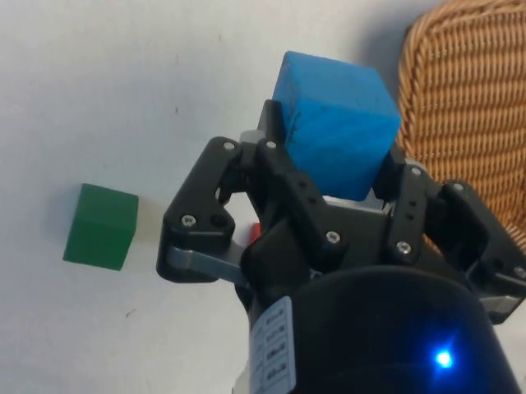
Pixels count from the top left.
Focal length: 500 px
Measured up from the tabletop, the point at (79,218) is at 5 cm.
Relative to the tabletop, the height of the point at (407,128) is 6 cm.
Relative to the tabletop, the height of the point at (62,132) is 0 cm.
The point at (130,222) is 4 cm above the tabletop.
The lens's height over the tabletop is 38 cm.
